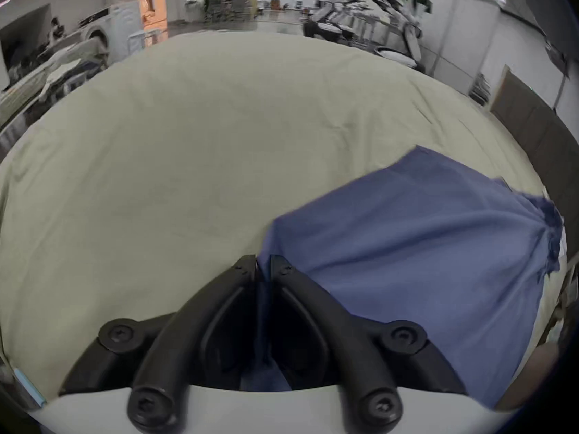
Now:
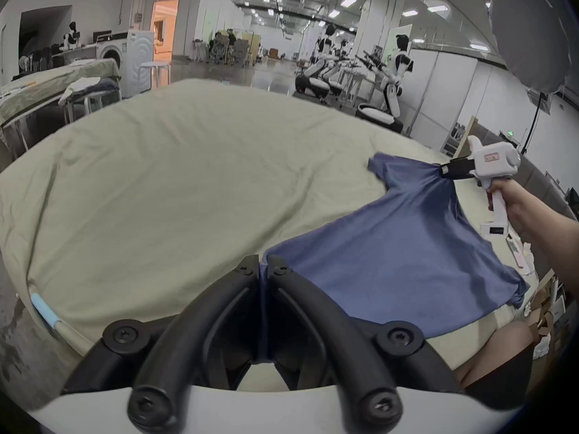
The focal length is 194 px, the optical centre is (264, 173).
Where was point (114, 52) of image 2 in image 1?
[98, 31]
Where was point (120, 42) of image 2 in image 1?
[103, 19]
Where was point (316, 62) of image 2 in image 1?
[323, 6]
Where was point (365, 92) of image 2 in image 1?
[379, 35]
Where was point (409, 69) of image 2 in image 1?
[428, 10]
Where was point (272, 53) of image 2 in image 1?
[274, 4]
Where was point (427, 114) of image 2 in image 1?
[448, 59]
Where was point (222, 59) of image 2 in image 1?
[220, 16]
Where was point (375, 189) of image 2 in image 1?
[463, 147]
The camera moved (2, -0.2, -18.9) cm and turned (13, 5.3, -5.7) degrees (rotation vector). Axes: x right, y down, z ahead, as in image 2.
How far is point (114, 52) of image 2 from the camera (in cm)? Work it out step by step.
In image 1: (98, 31)
Lens distortion: too large to triangulate
Estimated depth ≈ 155.4 cm
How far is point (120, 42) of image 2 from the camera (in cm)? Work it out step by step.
In image 1: (103, 19)
Lens distortion: too large to triangulate
Estimated depth ≈ 148.6 cm
